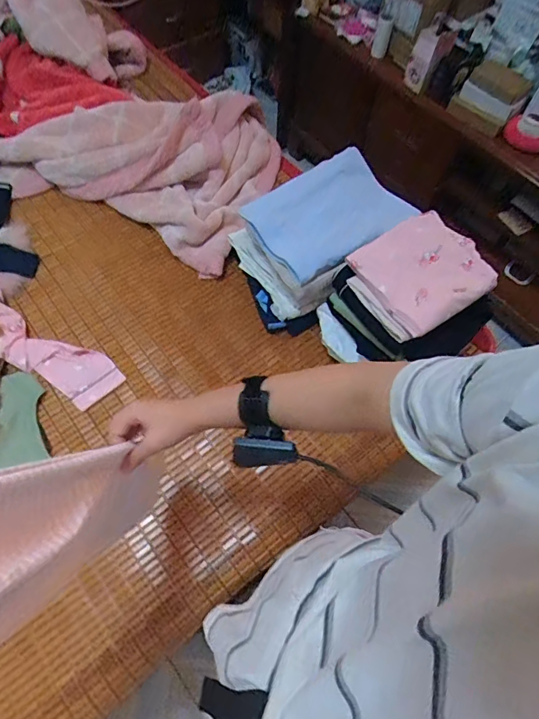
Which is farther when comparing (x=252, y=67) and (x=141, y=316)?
(x=252, y=67)

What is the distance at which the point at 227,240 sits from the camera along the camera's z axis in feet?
3.492

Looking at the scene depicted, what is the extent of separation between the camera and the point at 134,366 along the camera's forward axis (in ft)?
3.150

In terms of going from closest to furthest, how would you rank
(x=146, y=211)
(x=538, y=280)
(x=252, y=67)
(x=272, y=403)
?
(x=272, y=403)
(x=146, y=211)
(x=538, y=280)
(x=252, y=67)

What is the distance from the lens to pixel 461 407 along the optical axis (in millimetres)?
299

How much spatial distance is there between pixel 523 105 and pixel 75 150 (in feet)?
3.985

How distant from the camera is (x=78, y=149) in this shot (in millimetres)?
1103

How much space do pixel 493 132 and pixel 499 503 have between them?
1.386 m

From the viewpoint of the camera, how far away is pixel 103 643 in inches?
28.91

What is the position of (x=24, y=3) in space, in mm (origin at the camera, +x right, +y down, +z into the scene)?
(-649, -943, 1185)

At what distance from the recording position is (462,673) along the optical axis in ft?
0.617

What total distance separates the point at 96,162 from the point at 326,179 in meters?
0.579

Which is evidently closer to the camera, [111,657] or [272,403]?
[272,403]

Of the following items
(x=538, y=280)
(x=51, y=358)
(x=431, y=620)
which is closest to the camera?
(x=431, y=620)

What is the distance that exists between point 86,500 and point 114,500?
0.402 m

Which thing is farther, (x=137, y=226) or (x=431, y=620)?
(x=137, y=226)

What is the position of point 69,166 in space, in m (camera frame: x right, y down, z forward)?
(-0.500, -0.484, 1.122)

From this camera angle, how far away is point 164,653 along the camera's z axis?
0.737 meters

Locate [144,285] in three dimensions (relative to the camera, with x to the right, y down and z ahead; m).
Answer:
(-0.298, -0.176, 1.066)

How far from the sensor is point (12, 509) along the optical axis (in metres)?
0.372

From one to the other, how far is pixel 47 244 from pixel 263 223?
566 mm

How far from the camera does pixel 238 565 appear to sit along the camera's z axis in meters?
0.798

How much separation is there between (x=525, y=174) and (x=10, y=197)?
135.4 centimetres
